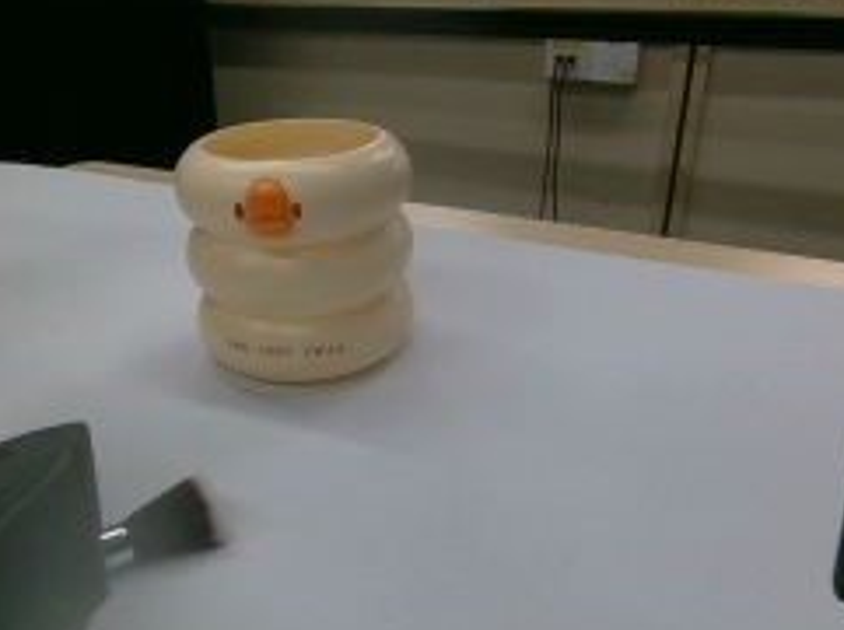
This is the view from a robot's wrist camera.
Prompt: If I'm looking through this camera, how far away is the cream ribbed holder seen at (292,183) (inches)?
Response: Around 11.5 in.

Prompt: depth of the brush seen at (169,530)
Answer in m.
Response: Approximately 0.250 m.

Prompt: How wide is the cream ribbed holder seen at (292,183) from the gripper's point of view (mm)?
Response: About 96 mm across.

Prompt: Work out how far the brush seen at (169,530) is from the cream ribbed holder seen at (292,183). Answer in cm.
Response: Roughly 13.8 cm in a straight line.

